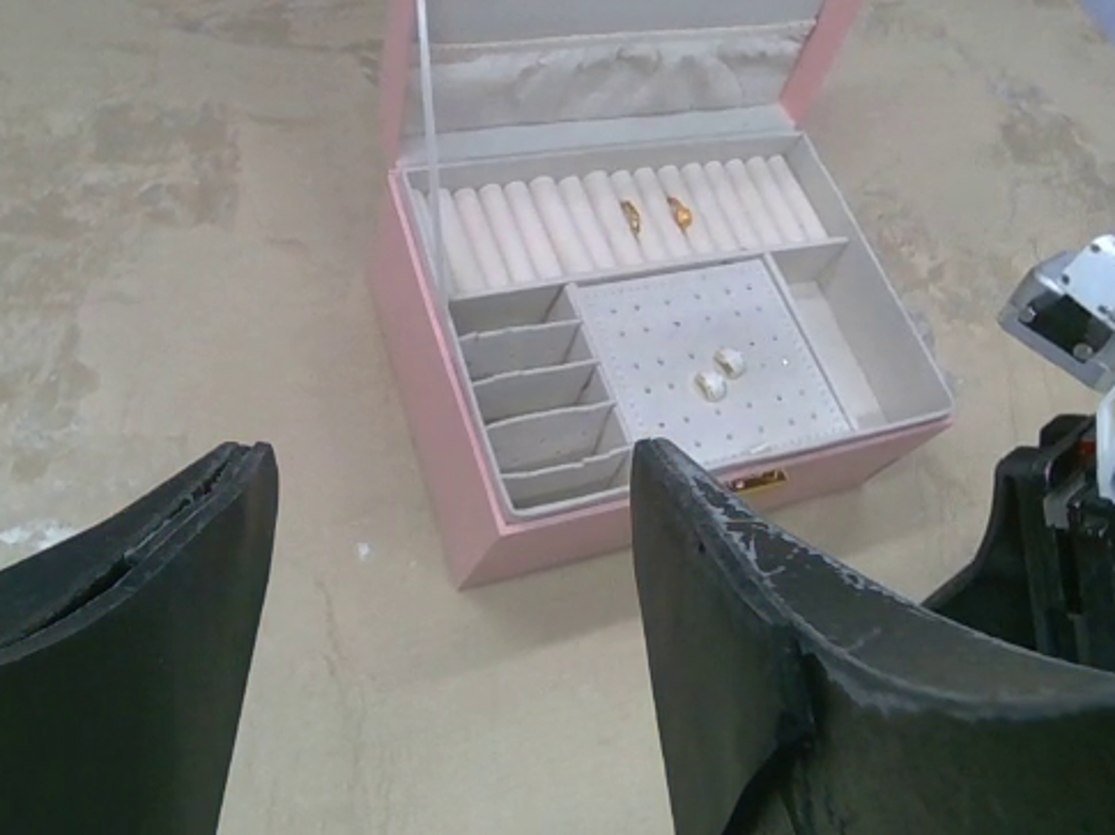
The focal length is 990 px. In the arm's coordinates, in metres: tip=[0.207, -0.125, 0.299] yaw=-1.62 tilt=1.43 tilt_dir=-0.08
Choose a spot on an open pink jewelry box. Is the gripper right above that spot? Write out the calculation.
Open pink jewelry box: pixel (442, 470)
Spot straight below the gripper: (303, 763)
Error right in the picture ≈ 0.045 m
Error up in the picture ≈ 0.112 m
Picture right, in the arm's axes = (cos(yaw), sin(yaw)) = (cos(-1.62), sin(-1.62)) = (-0.049, -0.999)
Picture up, in the arm's axes = (-sin(yaw), cos(yaw)) = (0.999, -0.049)
Move = error right × picture right + error up × picture up = 0.045 × (-0.049, -0.999) + 0.112 × (0.999, -0.049) = (0.110, -0.050) m
New position = tip + move = (0.207, -0.125) + (0.110, -0.050) = (0.317, -0.175) m
Length of the move = √(0.110² + (-0.050)²) = 0.121 m
Lined up (within 0.02 m)? 0.121 ≥ 0.02, so no
